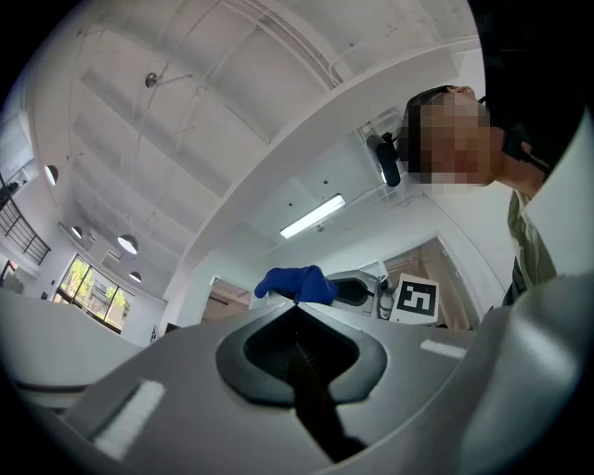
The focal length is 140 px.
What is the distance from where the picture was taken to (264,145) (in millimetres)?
1944

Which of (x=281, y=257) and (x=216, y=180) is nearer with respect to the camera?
(x=216, y=180)

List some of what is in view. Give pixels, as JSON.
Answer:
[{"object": "cloth", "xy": [297, 283]}]

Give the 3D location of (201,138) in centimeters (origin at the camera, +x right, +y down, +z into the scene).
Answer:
(-156.4, -160.5, 176.0)

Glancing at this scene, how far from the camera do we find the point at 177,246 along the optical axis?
3.202 m

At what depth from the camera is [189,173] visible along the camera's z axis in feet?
7.119

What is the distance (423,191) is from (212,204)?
13.839ft

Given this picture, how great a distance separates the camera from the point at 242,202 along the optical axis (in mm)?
1016

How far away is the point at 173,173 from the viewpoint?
6.821 feet

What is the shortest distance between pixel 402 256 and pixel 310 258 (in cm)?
183.2

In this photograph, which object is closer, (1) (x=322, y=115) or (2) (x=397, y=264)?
(1) (x=322, y=115)

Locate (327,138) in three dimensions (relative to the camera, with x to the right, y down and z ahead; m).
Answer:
(0.170, -0.556, 0.694)

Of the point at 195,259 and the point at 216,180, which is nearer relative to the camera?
the point at 195,259

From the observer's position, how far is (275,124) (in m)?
1.759

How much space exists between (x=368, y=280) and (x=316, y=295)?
0.342 ft

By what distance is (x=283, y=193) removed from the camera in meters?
2.648

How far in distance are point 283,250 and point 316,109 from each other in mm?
3517

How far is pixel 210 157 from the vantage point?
2028 mm
